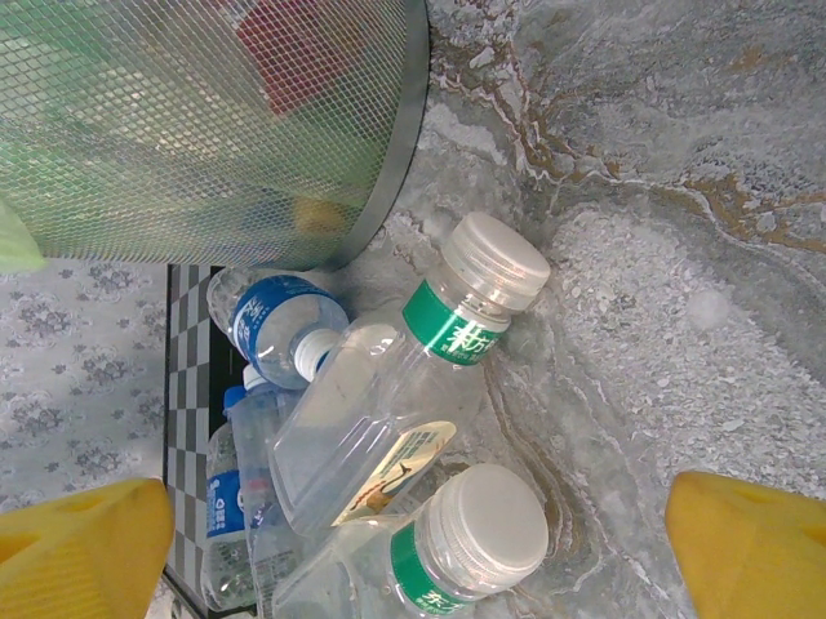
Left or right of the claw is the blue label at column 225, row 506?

Left

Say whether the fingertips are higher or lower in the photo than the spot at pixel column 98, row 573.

Higher

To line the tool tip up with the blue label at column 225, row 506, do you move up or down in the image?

Down

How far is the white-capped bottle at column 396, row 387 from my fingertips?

4.2 inches

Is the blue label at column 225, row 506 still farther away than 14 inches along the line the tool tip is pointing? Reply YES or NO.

NO

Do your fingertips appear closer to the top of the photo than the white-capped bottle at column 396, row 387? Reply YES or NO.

NO

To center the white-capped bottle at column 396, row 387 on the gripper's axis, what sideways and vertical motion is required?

Left: 0.3 inches and down: 1.6 inches

